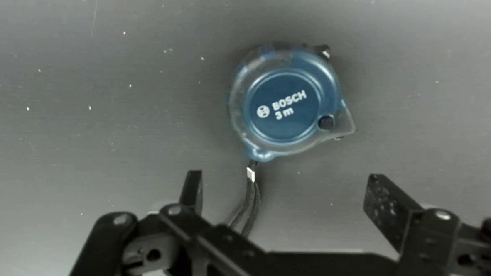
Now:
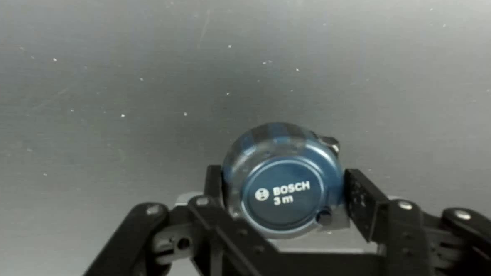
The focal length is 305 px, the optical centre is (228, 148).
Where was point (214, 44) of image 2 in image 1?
[103, 33]
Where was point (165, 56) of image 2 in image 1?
[53, 47]
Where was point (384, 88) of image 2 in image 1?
hidden
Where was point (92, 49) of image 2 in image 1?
out of view
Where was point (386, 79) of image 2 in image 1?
hidden
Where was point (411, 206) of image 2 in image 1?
on the gripper
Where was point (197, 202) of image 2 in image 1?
on the gripper
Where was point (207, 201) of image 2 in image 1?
on the gripper
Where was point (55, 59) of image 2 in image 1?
out of view
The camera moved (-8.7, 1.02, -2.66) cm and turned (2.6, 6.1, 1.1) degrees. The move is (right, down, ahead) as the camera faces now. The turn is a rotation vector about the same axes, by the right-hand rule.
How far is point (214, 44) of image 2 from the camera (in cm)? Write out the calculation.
Match in image 1: (103, 33)
Lens distortion: small
Without the rotation = (103, 33) rotated by (-2.6, -6.1, -1.1) degrees = (63, 46)
Parallax in x = 63 − 214 = -151 px
Pixels from centre = 63 − 228 = -165 px
Depth = (focal length × move right − pixels from centre × move ahead) / parallax = (305 × (-8.7) − (-165) × (-2.66)) / (-151) = (-2653.5 − 438.9) / (-151) = -3092.4 / (-151) = 20.5 cm
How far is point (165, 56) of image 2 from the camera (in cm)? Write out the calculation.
Match in image 1: (53, 47)
Lens distortion: small
Without the rotation = (53, 47) rotated by (-2.6, -6.1, -1.1) degrees = (8, 59)
Parallax in x = 8 − 165 = -157 px
Pixels from centre = 8 − 228 = -220 px
Depth = (focal length × move right − pixels from centre × move ahead) / parallax = (305 × (-8.7) − (-220) × (-2.66)) / (-157) = (-2653.5 − 585.2) / (-157) = -3238.7 / (-157) = 20.6 cm
